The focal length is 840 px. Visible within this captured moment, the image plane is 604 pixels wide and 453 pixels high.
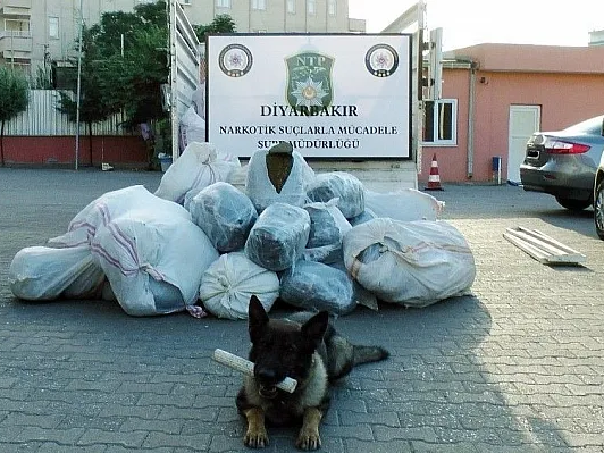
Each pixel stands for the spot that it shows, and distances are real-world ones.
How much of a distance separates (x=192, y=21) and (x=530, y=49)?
40779 millimetres

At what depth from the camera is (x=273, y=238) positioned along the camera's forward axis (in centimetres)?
608

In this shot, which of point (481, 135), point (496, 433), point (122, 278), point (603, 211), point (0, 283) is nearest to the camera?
point (496, 433)

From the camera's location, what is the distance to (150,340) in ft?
18.6

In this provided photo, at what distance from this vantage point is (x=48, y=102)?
36.2m

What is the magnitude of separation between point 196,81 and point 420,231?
6.62 m

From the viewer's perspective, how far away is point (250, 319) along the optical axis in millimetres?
3751

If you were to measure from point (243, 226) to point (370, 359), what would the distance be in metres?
1.93

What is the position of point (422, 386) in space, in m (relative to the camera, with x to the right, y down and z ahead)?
(0.67, 0.89, 4.69)

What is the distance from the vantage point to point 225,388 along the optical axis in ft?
15.0

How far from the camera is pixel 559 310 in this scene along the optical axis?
6.70m

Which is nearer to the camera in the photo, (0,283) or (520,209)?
(0,283)

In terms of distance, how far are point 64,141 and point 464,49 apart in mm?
18407

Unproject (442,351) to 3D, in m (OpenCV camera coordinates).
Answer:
(0.91, 0.81, 5.47)

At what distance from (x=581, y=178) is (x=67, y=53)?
48682 millimetres

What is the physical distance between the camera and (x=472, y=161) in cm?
2462

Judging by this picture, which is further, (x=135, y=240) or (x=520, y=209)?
(x=520, y=209)

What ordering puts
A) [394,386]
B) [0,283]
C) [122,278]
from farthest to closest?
[0,283] → [122,278] → [394,386]

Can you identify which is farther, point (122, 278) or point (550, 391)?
point (122, 278)

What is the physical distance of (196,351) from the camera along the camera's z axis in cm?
537

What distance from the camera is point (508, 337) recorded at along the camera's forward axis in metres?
5.84

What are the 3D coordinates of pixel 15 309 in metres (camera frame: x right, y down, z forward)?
(-2.27, 0.66, 6.61)

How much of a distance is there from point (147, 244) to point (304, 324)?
2731 millimetres
